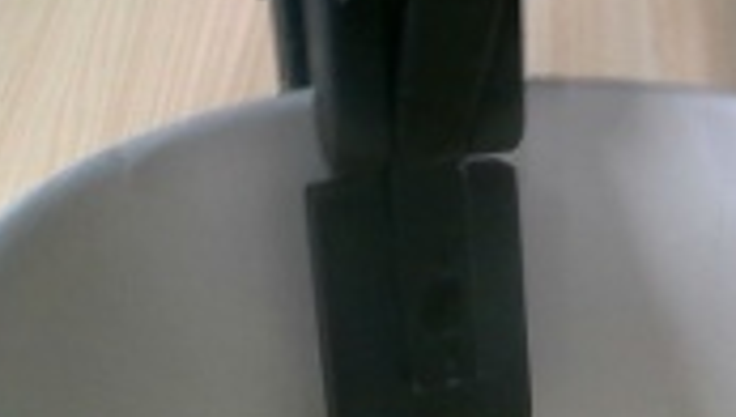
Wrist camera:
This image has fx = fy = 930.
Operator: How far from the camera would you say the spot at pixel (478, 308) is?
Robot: Along the camera's viewing axis, the spot at pixel (478, 308) is 9.3 centimeters out.
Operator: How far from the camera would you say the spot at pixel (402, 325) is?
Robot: Along the camera's viewing axis, the spot at pixel (402, 325) is 9.1 centimeters out.
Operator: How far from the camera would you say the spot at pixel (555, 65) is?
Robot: Along the camera's viewing axis, the spot at pixel (555, 65) is 23.1 centimeters out.
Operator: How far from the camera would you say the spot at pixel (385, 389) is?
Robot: Along the camera's viewing axis, the spot at pixel (385, 389) is 9.3 centimeters out.
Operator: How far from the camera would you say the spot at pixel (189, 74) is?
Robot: Along the camera's viewing axis, the spot at pixel (189, 74) is 34.7 centimeters out.
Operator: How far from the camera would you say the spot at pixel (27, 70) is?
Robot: Along the camera's viewing axis, the spot at pixel (27, 70) is 45.1 centimeters out.
